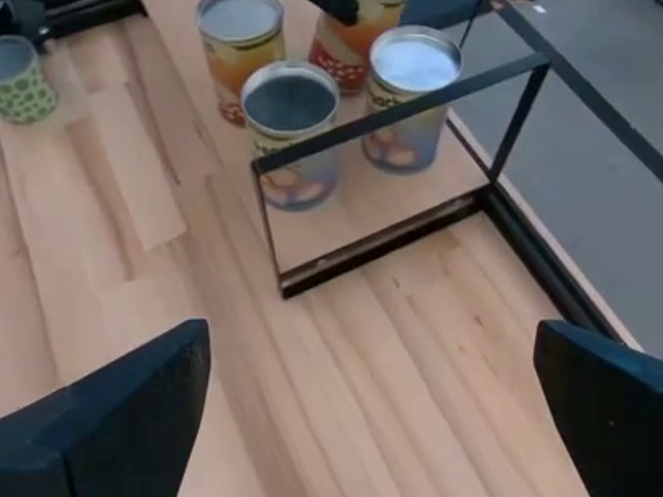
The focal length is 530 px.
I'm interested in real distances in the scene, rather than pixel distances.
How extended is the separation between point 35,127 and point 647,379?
594 mm

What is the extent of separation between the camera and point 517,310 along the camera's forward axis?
448 mm

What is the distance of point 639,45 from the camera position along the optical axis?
1817 millimetres

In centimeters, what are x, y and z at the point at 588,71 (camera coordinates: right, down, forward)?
(84.8, -58.6, 175.2)

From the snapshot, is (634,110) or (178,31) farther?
(634,110)

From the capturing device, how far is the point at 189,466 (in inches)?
15.23

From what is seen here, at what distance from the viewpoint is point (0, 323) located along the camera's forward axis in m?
0.436

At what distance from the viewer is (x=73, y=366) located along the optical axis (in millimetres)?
420

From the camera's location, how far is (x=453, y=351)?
431 mm

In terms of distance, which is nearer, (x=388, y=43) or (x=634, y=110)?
(x=388, y=43)

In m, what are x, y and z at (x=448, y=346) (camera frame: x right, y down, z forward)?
(0.095, 0.080, 0.432)

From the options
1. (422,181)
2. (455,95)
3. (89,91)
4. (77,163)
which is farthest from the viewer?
(89,91)

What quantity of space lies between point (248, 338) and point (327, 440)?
4.01 inches

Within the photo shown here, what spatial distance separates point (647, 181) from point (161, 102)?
1481mm

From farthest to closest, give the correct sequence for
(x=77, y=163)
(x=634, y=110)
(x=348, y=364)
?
(x=634, y=110) > (x=77, y=163) > (x=348, y=364)

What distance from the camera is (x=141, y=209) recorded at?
0.491m

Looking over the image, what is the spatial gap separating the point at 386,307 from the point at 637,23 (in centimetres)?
194.7

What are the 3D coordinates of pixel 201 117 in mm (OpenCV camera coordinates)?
(-121, -121, 491)

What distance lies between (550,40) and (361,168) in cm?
167.5

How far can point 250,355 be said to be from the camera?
0.427m

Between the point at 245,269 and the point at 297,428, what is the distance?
14.2cm

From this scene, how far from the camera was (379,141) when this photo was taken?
1.410ft
